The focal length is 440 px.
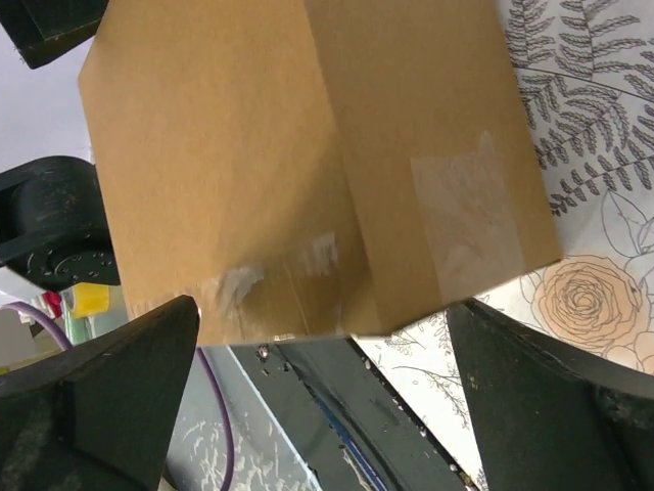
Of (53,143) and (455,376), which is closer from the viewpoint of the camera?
(455,376)

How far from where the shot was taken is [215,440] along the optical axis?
45.8 cm

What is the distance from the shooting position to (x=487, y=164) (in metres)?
0.147

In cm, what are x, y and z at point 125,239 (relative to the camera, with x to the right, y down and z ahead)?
(-10.7, -0.3, 23.3)

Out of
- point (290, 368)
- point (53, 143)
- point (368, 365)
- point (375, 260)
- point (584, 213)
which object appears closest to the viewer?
point (375, 260)

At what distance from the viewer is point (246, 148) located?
13.5 centimetres

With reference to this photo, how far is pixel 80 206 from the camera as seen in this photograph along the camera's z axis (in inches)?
11.48

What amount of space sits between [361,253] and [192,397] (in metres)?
0.443

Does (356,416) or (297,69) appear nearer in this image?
(297,69)

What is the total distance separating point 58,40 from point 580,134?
0.766 feet

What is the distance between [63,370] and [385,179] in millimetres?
82

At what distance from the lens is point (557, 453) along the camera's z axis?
0.265ft

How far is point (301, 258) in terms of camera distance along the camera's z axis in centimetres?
12.1

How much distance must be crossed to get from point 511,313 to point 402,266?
11.2cm

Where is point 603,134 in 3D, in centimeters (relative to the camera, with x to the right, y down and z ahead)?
(10.1, -4.0, 16.1)

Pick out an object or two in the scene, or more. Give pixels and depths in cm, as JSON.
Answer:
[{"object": "box", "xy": [296, 164], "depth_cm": 11.7}]

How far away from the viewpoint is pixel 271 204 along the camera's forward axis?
12.9cm

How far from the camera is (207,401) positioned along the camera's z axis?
0.455 metres
